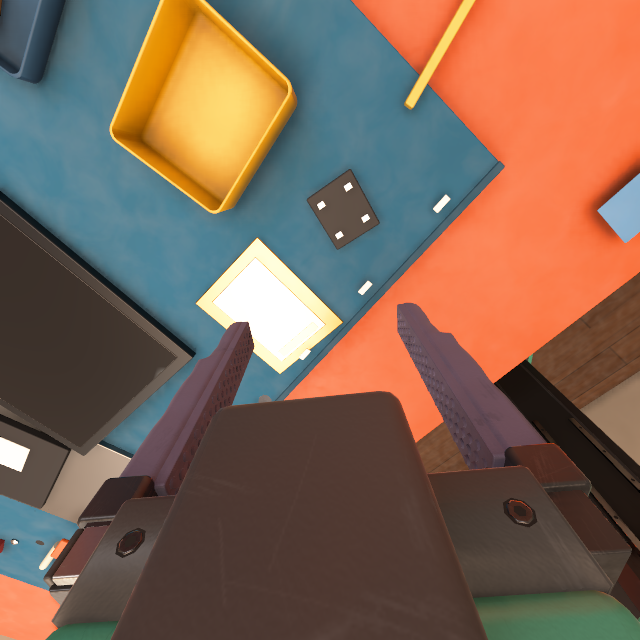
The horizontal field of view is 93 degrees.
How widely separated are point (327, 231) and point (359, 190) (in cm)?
5.8

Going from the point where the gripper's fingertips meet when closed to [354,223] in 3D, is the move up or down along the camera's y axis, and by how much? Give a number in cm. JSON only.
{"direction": "up", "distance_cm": 11.8}

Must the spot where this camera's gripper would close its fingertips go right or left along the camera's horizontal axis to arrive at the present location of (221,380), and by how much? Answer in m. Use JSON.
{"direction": "left", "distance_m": 0.041}

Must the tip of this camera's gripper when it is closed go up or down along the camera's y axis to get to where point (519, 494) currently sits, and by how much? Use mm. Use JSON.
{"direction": "down", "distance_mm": 27}

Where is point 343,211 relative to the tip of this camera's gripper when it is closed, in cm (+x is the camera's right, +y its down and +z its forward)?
(2.5, -13.0, 18.5)

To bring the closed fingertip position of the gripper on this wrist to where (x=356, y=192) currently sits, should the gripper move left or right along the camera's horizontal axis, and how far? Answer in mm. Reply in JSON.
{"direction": "right", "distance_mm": 40}

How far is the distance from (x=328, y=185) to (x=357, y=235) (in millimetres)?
66

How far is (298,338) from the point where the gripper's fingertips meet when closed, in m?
0.26

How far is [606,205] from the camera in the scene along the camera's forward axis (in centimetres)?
34.3

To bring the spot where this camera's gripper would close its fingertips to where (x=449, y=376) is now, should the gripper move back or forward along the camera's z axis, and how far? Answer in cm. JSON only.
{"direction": "back", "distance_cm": 6.7}

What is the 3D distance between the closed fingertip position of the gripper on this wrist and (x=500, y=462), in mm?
109

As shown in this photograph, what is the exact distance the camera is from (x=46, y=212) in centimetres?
37.0

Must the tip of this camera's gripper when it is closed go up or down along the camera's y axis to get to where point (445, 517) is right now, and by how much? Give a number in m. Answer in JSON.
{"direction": "down", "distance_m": 0.030}

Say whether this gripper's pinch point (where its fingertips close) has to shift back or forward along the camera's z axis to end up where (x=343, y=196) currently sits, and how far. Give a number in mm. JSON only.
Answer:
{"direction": "forward", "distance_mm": 178}

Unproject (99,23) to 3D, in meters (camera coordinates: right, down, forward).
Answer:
(-0.213, -0.287, 0.292)

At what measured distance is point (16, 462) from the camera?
0.53 meters

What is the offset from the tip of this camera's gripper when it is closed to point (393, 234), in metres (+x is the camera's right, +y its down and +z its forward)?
(0.088, -0.108, 0.200)

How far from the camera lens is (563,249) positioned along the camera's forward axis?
38.8 centimetres

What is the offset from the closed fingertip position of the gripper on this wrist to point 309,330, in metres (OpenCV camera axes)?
(-0.017, 0.011, 0.254)

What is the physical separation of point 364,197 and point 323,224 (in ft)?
0.18
